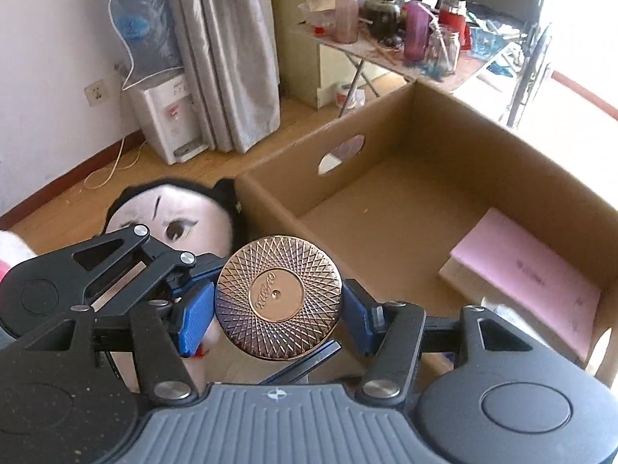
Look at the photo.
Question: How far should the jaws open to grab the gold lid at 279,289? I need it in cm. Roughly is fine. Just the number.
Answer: 5

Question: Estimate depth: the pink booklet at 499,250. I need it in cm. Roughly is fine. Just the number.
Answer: 35

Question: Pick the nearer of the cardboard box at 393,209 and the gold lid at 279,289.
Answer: gold lid

